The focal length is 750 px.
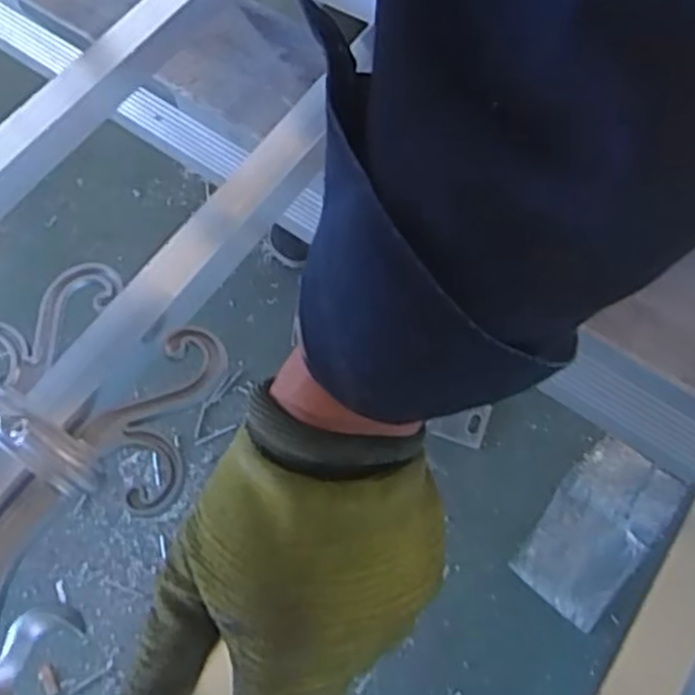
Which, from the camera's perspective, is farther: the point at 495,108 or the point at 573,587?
the point at 573,587

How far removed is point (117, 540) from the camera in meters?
0.81

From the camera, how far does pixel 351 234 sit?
22.4 centimetres

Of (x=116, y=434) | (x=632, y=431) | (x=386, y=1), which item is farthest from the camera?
(x=632, y=431)

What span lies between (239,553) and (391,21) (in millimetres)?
184

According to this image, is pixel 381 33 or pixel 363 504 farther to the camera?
pixel 363 504

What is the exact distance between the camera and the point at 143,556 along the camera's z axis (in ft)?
2.63

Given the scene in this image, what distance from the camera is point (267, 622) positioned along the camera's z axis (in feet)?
0.87

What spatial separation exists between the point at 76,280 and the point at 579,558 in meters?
0.57

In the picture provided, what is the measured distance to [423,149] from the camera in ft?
0.66

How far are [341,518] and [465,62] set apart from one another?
16.0cm

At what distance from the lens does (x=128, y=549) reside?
31.77 inches

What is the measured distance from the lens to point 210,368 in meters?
0.36

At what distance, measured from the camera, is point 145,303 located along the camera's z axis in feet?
1.24

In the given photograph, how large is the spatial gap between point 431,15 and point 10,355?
27.0cm

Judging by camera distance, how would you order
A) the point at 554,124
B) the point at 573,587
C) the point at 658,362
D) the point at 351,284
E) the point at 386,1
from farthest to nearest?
1. the point at 573,587
2. the point at 658,362
3. the point at 351,284
4. the point at 386,1
5. the point at 554,124

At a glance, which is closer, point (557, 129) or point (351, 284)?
point (557, 129)

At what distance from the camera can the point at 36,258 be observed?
94.5 centimetres

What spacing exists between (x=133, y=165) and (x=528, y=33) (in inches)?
36.11

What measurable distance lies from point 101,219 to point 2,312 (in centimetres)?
16.9

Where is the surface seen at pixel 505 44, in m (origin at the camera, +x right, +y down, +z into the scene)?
(0.038, -0.072, 0.176)

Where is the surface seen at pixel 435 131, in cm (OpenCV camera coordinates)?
(2.3, -5.7, 19.6)

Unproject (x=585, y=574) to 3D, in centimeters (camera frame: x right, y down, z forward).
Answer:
(23.5, 22.3, 73.9)
